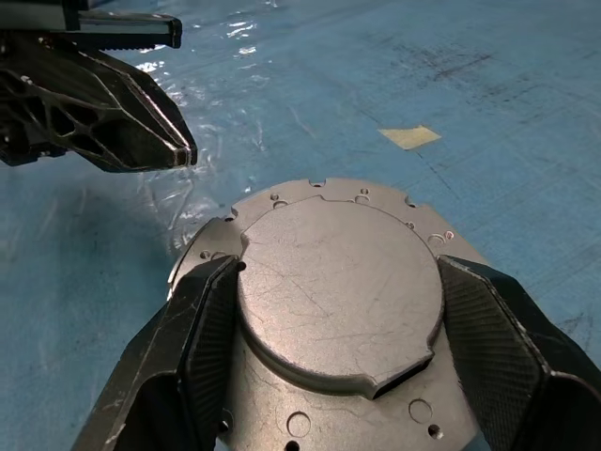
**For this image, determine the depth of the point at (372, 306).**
I'd say 91 mm.

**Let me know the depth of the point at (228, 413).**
It's about 81 mm away.

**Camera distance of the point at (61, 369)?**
Close to 145 mm.

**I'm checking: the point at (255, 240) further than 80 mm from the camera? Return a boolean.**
true

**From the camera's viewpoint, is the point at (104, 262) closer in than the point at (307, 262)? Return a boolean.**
false

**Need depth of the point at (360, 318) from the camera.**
It's about 89 mm away.

